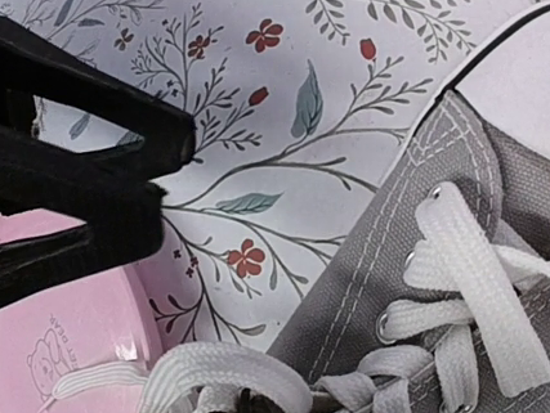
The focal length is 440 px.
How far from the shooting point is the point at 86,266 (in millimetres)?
89

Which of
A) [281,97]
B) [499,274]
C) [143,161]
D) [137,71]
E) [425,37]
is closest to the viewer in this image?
[499,274]

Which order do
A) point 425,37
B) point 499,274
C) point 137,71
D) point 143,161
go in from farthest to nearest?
point 137,71, point 425,37, point 143,161, point 499,274

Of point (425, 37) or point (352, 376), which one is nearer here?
point (352, 376)

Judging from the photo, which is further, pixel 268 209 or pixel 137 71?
pixel 137 71

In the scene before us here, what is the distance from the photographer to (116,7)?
0.767 feet

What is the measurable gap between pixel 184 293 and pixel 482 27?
0.158m

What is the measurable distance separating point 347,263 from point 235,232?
0.232 feet

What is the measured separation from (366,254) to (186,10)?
16.3 cm

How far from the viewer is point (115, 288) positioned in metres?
0.189

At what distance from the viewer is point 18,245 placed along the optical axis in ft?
0.297

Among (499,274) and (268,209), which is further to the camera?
(268,209)

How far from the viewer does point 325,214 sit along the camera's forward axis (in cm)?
15.8

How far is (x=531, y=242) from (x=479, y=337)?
0.089 ft

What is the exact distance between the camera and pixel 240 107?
0.181 meters

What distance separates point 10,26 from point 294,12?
0.116m

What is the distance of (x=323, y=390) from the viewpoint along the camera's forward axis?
3.57 inches

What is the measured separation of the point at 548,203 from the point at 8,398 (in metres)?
0.284

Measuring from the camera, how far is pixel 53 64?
0.334 ft

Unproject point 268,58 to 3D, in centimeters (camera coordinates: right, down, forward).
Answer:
(-0.2, -6.2, 17.9)

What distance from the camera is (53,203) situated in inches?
3.06

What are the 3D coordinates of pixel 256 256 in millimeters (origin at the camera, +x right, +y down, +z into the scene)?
(-7, 19, 167)

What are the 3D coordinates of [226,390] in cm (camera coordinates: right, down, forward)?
(-0.9, 3.8, 8.4)
